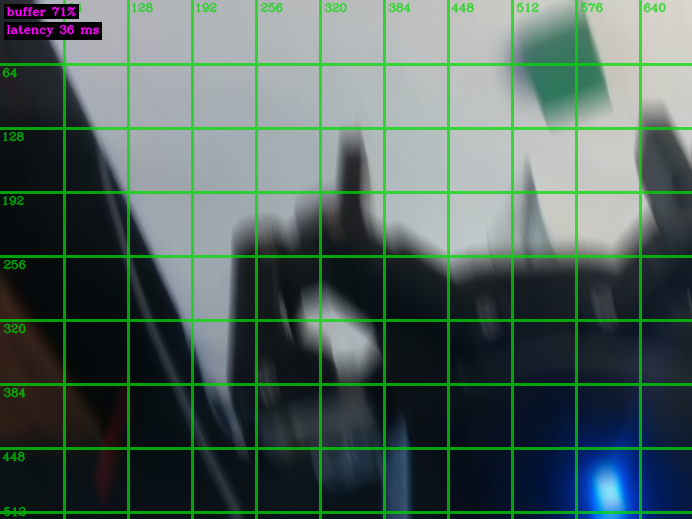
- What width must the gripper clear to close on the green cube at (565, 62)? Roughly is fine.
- Approximately 5cm
